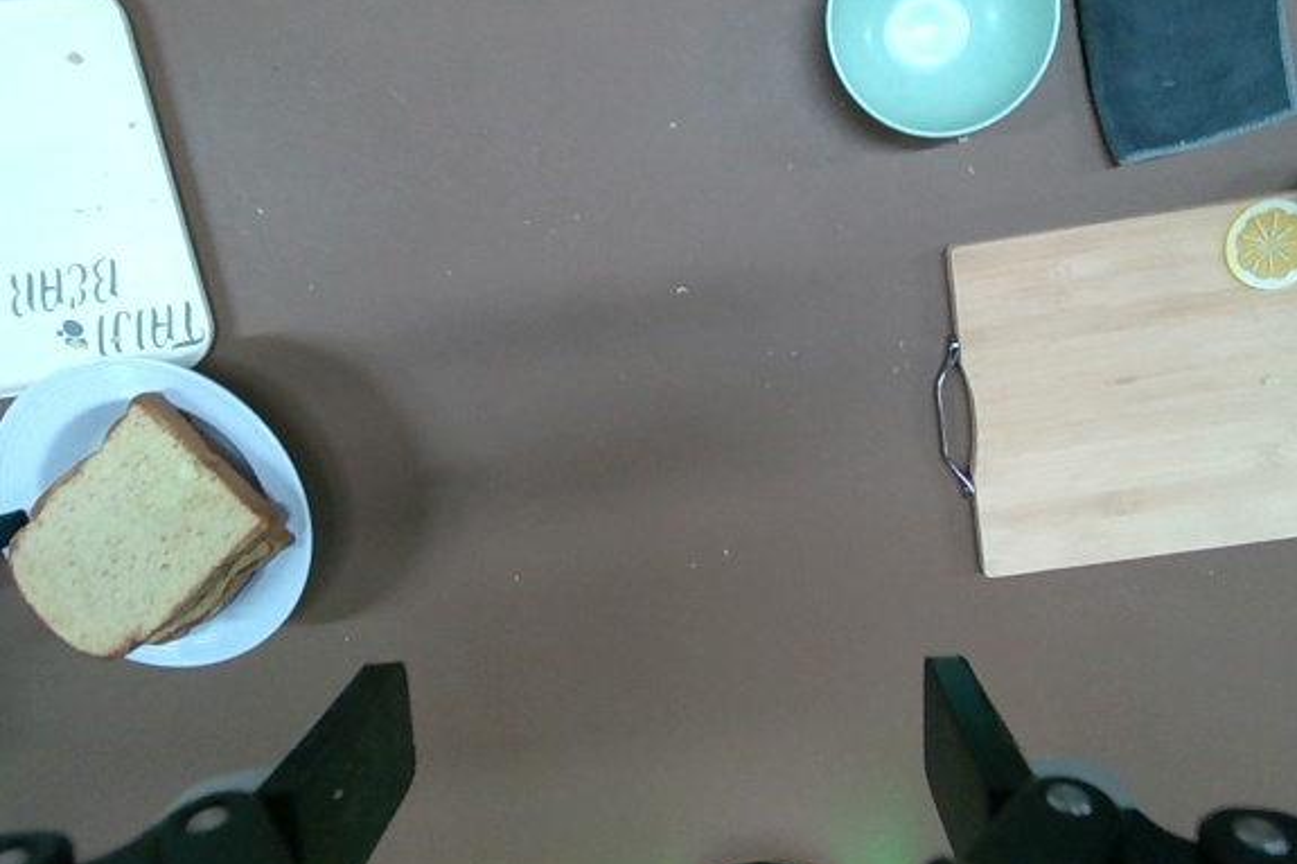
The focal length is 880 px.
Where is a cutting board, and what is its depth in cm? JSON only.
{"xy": [1156, 395], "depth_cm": 58.4}
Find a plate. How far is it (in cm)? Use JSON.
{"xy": [57, 420], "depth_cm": 60.8}
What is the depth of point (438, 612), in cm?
65.7
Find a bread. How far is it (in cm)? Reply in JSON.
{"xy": [147, 538], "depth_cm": 57.9}
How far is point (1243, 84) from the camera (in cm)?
54.7
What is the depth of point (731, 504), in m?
0.626
